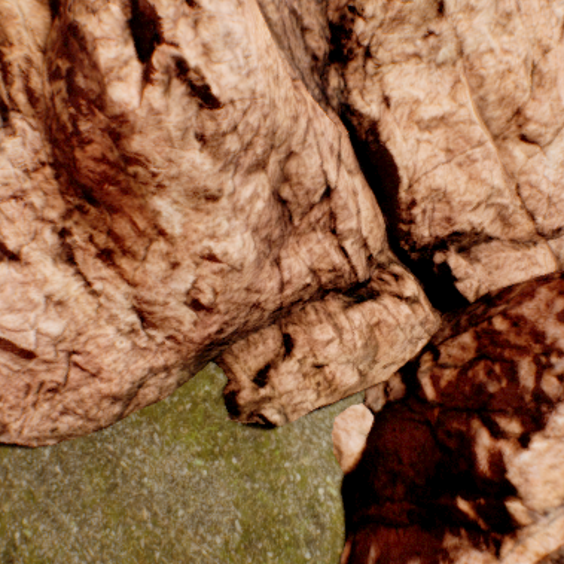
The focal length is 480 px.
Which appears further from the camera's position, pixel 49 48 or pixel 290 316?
pixel 290 316

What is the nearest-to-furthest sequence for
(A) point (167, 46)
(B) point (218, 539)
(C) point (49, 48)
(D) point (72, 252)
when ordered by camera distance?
(A) point (167, 46) → (C) point (49, 48) → (D) point (72, 252) → (B) point (218, 539)

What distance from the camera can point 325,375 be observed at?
6335mm

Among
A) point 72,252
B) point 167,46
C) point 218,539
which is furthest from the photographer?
point 218,539

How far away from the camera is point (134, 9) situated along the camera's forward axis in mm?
4565

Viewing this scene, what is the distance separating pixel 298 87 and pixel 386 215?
207 cm

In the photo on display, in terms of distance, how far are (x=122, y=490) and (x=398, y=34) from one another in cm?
671

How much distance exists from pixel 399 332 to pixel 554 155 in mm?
3277

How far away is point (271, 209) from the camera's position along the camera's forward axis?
564 centimetres

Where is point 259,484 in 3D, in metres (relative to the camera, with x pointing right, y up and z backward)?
(-0.28, -2.73, -6.21)

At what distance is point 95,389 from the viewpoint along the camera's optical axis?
642 centimetres

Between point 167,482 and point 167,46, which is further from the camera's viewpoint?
point 167,482

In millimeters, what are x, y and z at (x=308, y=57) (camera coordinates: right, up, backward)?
(352, 2574, -5850)

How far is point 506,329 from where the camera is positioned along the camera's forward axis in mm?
5751

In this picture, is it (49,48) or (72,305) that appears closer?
(49,48)

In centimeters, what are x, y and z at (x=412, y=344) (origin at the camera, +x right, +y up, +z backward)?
(190, -92, -663)

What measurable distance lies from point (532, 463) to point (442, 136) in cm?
409

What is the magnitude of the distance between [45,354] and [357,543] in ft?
15.2

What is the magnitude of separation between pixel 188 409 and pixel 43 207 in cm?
301

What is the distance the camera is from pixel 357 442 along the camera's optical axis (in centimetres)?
640

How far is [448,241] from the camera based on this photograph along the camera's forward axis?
21.9 ft

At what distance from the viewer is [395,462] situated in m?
6.00

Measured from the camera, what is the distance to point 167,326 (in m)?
6.08
